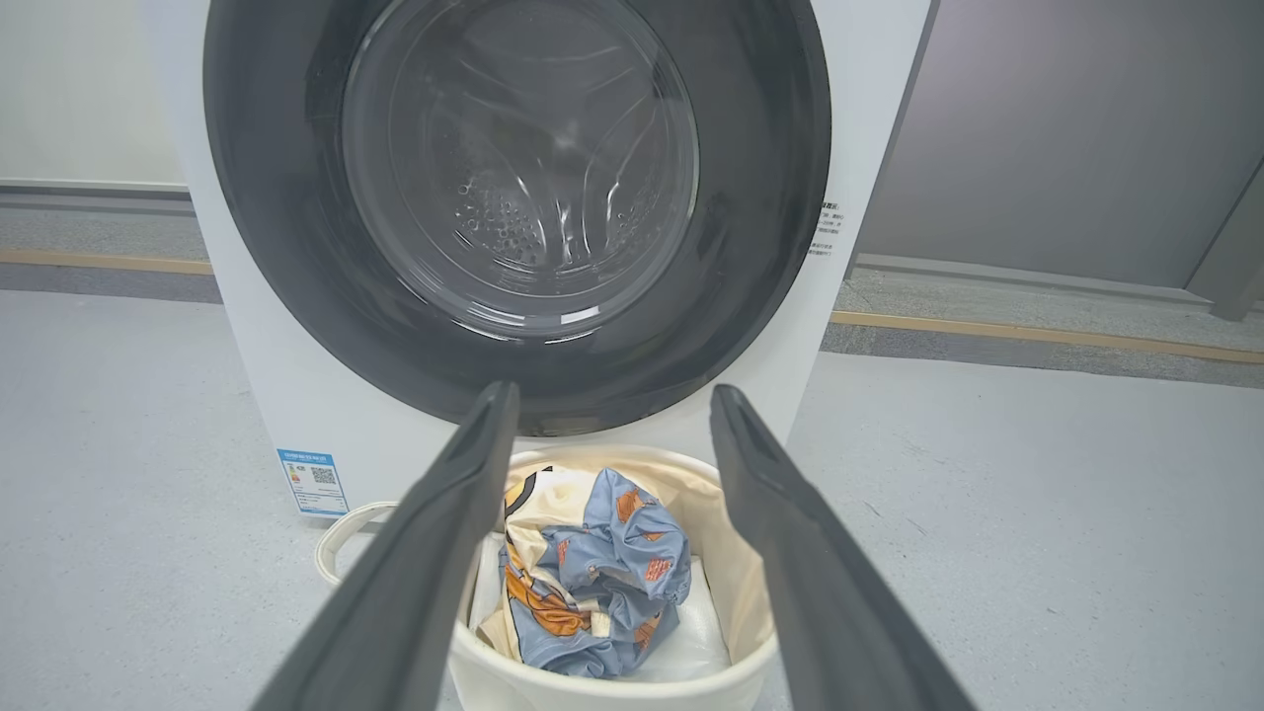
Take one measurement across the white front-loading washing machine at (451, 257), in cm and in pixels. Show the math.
Actual span ≈ 60.1 cm
Opposite edges: (211, 257), (849, 257)
Apparent span = 849 - 211 = 638 px
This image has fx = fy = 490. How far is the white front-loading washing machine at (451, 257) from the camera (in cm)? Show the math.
Depth = focal length · actual span / apparent span = 490 · 60.1 / 638 = 46.2 cm
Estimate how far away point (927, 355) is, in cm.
127.2
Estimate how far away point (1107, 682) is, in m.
0.550
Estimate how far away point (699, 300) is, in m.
0.436
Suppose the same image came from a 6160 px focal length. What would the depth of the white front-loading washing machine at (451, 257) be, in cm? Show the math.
Depth = focal length · actual span / apparent span = 6160 · 60.1 / 638 = 580.3 cm
